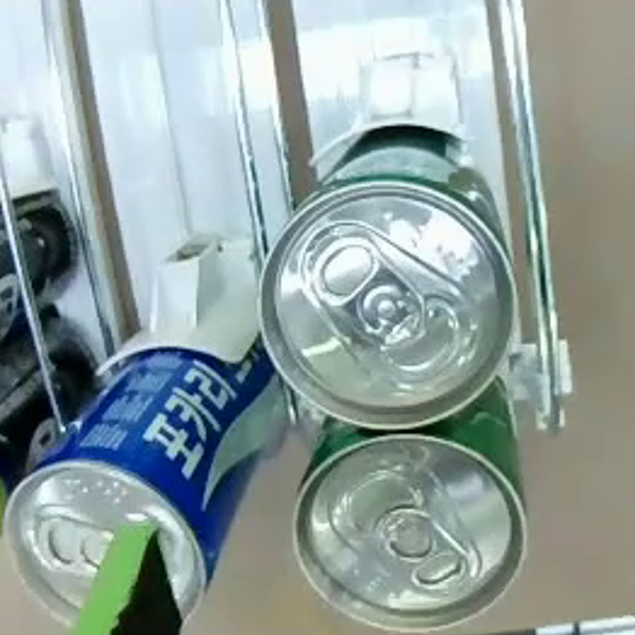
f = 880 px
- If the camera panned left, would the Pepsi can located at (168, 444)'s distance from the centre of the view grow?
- no
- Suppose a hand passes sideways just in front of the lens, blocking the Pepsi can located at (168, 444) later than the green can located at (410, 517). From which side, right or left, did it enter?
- right
